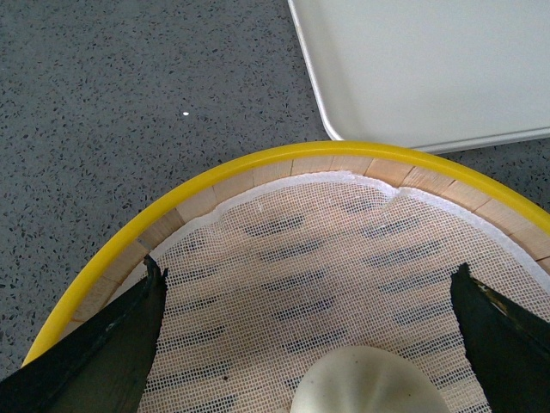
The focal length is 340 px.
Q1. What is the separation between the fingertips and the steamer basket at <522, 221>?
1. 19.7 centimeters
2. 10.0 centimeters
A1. 2

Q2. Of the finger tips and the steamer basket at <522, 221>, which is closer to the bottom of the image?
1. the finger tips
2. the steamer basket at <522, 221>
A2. 1

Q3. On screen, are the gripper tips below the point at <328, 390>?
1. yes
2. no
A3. 2

